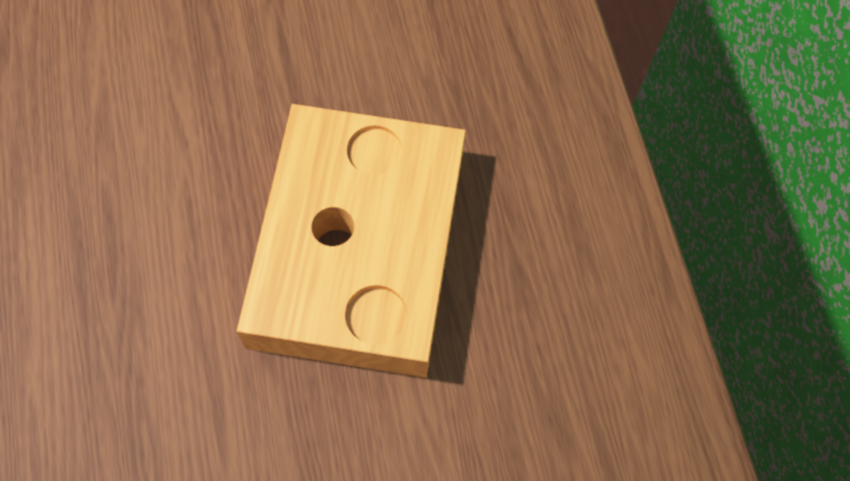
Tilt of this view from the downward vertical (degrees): 23
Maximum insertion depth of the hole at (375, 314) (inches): 0.2
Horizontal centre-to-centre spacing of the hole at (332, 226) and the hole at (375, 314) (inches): 2.5
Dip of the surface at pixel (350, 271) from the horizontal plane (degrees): 0
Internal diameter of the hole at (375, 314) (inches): 1.4
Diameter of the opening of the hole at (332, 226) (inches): 1.0
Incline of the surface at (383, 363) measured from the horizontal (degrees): 90
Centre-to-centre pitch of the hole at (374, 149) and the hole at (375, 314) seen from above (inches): 4.3
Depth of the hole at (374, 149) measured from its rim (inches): 0.2
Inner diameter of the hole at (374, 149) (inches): 1.4
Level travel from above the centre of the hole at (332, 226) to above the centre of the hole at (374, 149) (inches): 2.3
